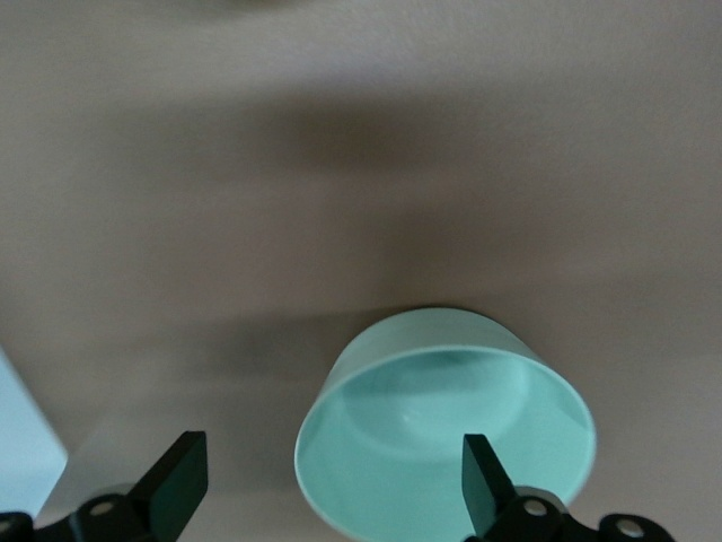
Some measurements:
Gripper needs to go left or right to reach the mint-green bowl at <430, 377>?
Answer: right
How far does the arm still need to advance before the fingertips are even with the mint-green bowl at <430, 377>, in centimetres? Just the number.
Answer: 5.5
